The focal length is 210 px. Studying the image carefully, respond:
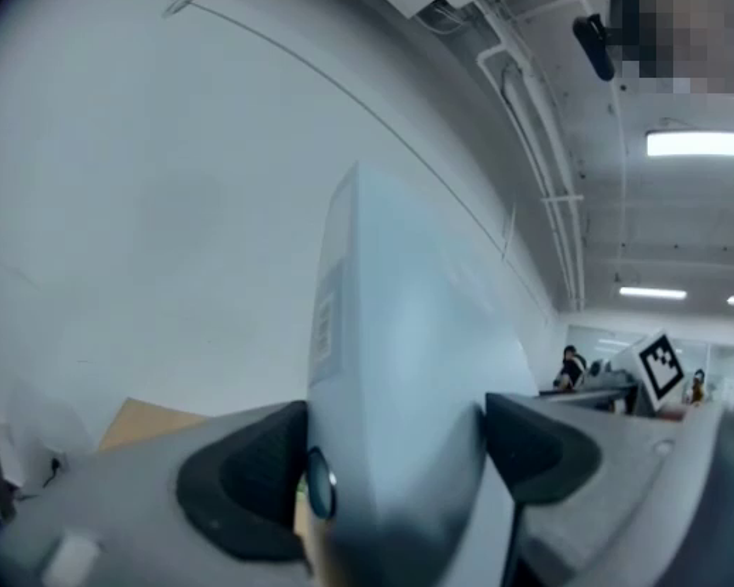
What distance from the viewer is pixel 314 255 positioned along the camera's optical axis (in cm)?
79.8

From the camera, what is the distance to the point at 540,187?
1379 millimetres

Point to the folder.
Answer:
(396, 402)

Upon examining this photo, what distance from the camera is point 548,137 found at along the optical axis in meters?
1.02

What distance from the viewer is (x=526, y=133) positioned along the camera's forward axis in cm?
102.8

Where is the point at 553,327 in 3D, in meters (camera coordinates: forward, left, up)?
(3.109, -3.476, -0.640)

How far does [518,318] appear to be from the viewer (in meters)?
2.04

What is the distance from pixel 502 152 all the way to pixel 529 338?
7.735ft

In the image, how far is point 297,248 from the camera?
2.494 feet

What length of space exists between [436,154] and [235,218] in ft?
3.87

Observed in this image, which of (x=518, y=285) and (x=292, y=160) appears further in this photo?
(x=518, y=285)

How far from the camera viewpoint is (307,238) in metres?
0.78

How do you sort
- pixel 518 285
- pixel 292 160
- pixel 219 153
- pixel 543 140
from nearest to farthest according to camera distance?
pixel 219 153 → pixel 292 160 → pixel 543 140 → pixel 518 285

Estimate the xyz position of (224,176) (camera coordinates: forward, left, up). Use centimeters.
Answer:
(59.2, 47.6, 38.4)

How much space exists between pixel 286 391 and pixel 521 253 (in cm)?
250.9

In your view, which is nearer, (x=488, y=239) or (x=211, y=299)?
(x=211, y=299)

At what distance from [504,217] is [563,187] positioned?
61.4cm

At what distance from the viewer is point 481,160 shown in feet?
4.89
